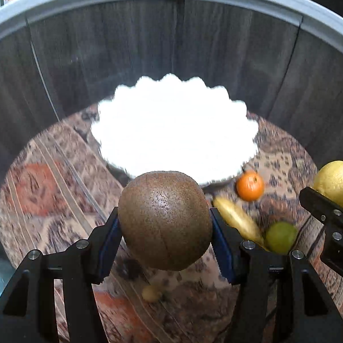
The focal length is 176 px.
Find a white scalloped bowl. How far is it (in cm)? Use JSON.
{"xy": [173, 128], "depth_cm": 34.9}
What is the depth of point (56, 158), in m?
0.30
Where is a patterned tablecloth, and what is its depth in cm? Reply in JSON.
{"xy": [53, 200], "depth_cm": 25.0}
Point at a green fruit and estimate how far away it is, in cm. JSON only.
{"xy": [280, 238], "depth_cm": 18.8}
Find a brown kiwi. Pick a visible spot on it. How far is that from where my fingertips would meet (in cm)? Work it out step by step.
Where the fingertips would meet: at (164, 211), depth ~ 13.1 cm
Brown kiwi: at (164, 221), depth ~ 8.5 cm
Ahead = object depth - fingertip depth = 8.5 - 13.1 = -4.6 cm
Right of the fingertips ~ 0.0 cm
Down from the fingertips ~ -0.7 cm
Distance = sqrt(ahead**2 + right**2 + down**2) = sqrt((-4.6)**2 + 0.0**2 + (-0.7)**2) = 4.7 cm
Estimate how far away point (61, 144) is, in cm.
32.6
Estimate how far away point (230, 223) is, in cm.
22.7
